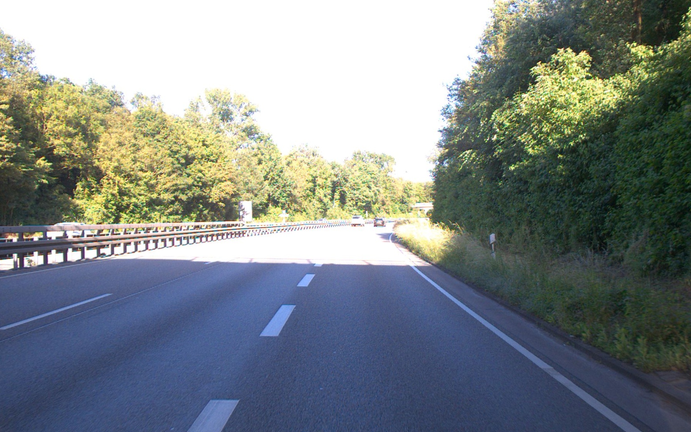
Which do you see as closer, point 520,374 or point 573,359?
point 520,374

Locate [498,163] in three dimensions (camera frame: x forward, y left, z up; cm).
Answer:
(2596, -643, 209)

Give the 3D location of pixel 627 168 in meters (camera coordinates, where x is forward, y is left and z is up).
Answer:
(13.91, -6.37, 1.02)

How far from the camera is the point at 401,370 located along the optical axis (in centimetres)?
637

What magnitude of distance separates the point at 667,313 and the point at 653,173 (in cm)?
670

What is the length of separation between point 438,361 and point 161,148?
76004 millimetres

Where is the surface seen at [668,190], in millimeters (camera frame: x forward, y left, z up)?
(11714, -6149, 472)

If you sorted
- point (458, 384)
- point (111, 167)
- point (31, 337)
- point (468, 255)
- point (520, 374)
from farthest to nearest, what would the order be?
point (111, 167) > point (468, 255) > point (31, 337) > point (520, 374) > point (458, 384)

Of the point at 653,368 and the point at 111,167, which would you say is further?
the point at 111,167

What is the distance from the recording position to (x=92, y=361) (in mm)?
6752

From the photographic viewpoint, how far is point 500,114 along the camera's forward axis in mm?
24297

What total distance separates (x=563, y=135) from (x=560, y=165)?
1035 mm

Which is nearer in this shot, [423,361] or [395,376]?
[395,376]

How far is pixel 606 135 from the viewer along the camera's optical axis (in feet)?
52.2

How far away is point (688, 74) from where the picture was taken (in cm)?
1185

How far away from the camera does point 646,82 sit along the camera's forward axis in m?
13.1

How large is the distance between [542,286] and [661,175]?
3.79m

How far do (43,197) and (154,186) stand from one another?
1589 cm

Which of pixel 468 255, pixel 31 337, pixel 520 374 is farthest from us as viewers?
pixel 468 255

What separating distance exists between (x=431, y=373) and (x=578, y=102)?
515 inches

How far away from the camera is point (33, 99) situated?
56.8 metres

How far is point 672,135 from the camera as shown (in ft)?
39.2

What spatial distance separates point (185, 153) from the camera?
261 ft
